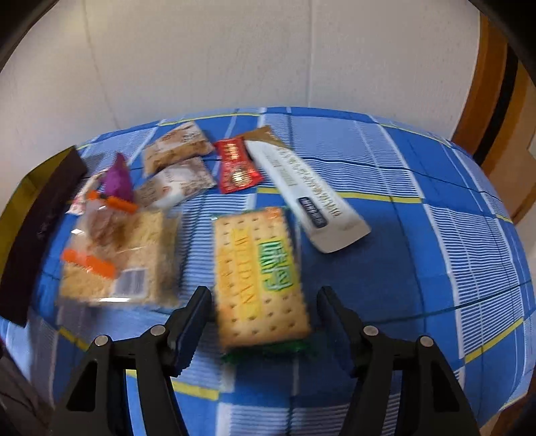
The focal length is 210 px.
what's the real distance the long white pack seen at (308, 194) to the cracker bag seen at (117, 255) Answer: 14.6 centimetres.
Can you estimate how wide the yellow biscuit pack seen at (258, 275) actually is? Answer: 4.8 centimetres.
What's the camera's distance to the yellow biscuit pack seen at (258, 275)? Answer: 11.3 centimetres.
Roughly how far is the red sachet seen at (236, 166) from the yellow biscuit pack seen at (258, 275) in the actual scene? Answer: 10.6 centimetres.
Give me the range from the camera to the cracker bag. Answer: 11.0 centimetres.
